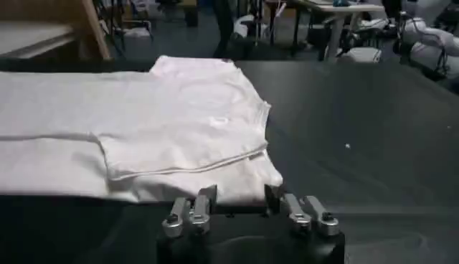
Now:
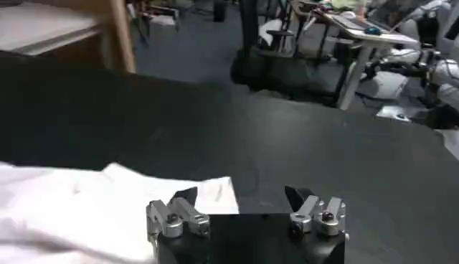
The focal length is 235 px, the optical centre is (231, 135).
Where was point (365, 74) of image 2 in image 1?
[340, 49]
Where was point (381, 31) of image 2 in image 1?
[349, 3]
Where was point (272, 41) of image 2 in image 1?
[248, 32]
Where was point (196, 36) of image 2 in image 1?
[172, 43]
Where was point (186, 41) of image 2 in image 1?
[162, 48]
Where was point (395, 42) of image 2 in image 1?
[363, 11]
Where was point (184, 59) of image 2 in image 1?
hidden
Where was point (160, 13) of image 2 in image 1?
[132, 26]
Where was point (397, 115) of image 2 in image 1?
hidden
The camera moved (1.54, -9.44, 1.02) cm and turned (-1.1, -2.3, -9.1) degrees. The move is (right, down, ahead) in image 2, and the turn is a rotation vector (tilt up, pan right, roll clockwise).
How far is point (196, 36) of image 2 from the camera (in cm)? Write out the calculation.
In image 1: (172, 43)
Lens distortion: small
Corrected for the turn = (172, 43) rotated by (1.1, 2.3, 9.1) degrees = (197, 31)
Parallax in y = 31 - 36 = -5 px, too small to triangulate
Depth by eye ≈ 394.0 cm
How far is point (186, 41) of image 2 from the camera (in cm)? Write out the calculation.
In image 1: (162, 48)
Lens distortion: small
Corrected for the turn = (162, 48) rotated by (1.1, 2.3, 9.1) degrees = (186, 35)
Parallax in y = 35 - 41 = -6 px, too small to triangulate
Depth by eye ≈ 367.9 cm
